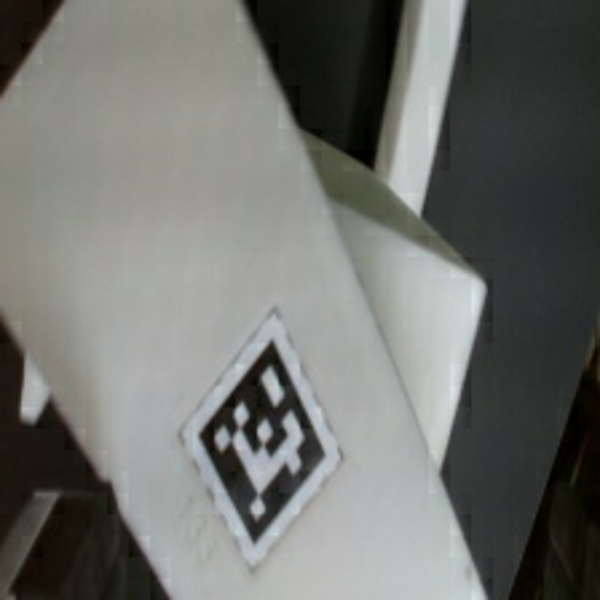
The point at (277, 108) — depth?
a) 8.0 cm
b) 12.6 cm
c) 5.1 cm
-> a
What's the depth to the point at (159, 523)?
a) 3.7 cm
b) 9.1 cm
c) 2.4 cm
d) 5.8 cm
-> b
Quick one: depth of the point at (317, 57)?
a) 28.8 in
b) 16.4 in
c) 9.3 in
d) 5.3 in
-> c
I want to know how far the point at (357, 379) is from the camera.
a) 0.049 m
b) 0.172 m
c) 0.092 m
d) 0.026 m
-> c
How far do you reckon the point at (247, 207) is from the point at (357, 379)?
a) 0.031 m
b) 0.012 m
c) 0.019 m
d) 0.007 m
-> a
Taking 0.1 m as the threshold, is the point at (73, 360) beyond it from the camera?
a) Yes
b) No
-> b
